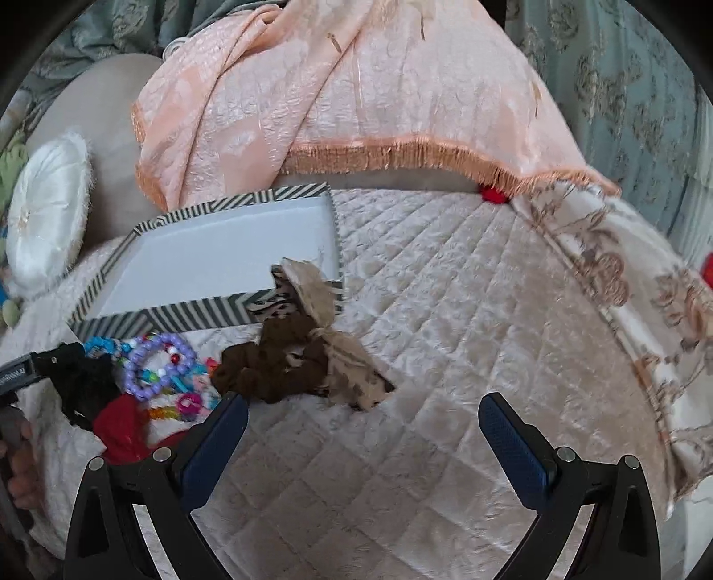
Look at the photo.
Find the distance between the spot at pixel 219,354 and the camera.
Estimated at 0.205 metres.
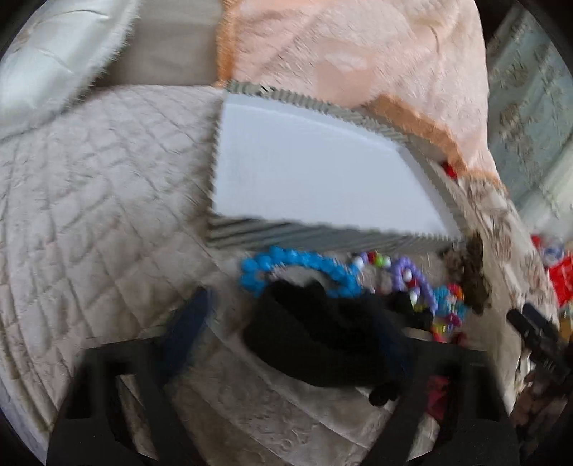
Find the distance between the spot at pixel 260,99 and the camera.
Estimated at 0.258 metres.
